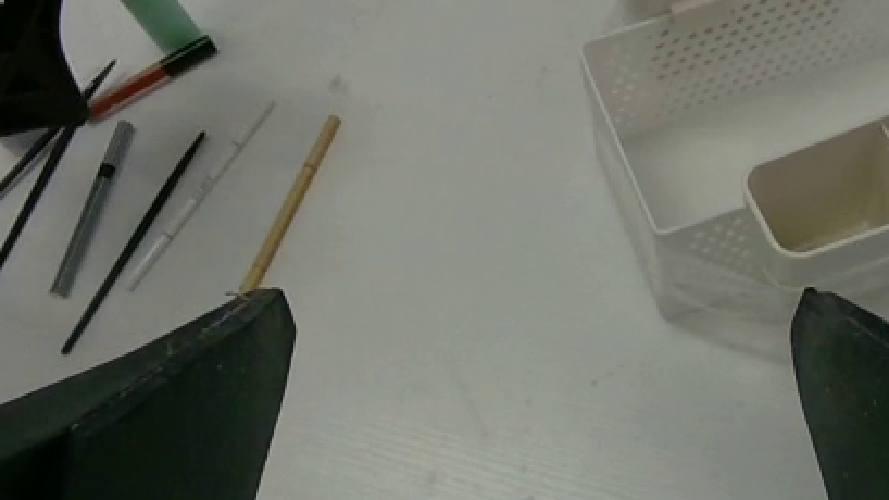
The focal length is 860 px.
How far left or right of the fingertips is the gold stick at 333,125?
left: 13.5 centimeters
Would the gripper still be short of the gold stick at 333,125 after advancing 60 centimeters in the direction it points? Reply YES or NO.
NO
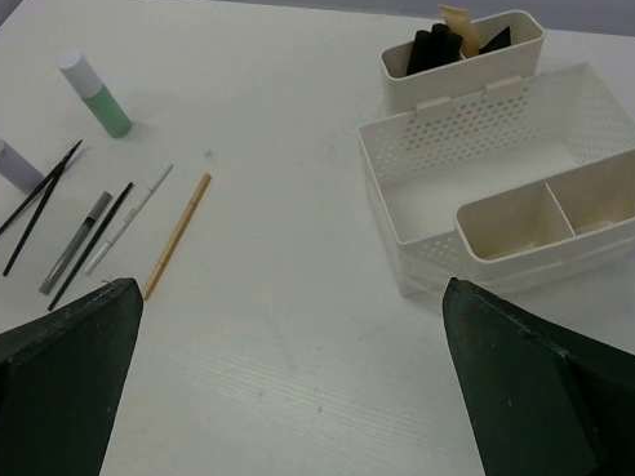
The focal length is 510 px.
How far left or right of the fingertips is the white compartment box at 538,213?
right: 17.3 centimeters
Would the gripper still be short of the white compartment box at 538,213 after advancing 20 centimeters in the direction it points? Reply YES or NO.
NO
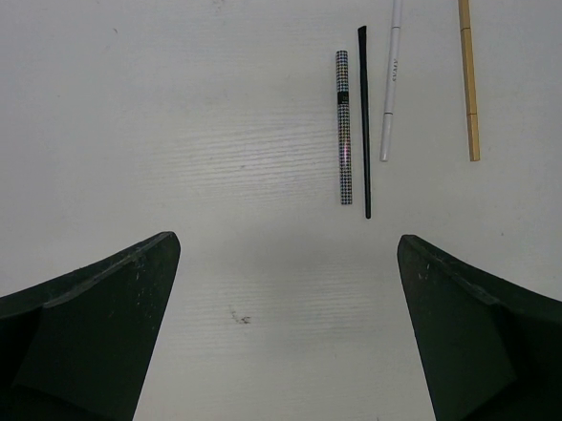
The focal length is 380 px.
How far left or right of the fingertips is the black-and-white checked pencil at 340,55?
right: 3.6 centimeters
Would the gripper still be short of the black-and-white checked pencil at 340,55 after advancing 41 centimeters in the direction it points? Reply YES or NO.
NO
